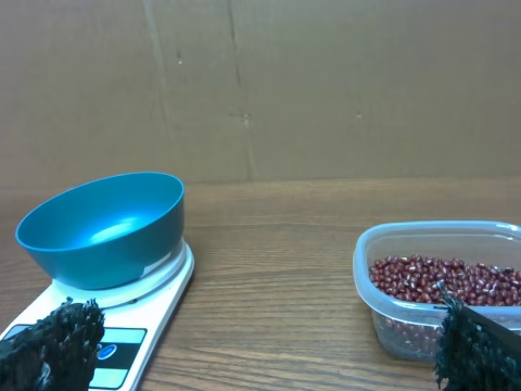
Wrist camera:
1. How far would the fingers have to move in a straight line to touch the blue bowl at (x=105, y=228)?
approximately 401 millimeters
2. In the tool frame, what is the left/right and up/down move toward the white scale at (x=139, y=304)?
134 millimeters to the left / 169 millimeters down
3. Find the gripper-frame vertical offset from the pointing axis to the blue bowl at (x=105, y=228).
149 millimeters down
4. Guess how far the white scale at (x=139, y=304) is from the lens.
approximately 342 millimeters
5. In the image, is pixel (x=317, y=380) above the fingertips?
no
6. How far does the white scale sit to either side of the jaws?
134 millimeters to the left
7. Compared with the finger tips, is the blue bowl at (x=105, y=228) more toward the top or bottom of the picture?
top
